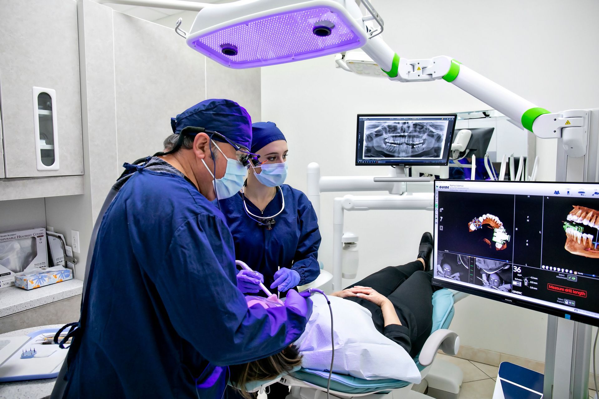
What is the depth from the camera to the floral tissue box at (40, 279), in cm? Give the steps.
Edges: (14, 283), (70, 269)
Actual size parallel to the image plane ≈ 32.2 cm
Size in pixels = √((70 − 14)² + (283 − 269)²) = 58 px
Focal length ≈ 350 px
Distance from the camera = focal length × actual size / size in pixels = 350 × 32.2 / 58 = 194.3 cm
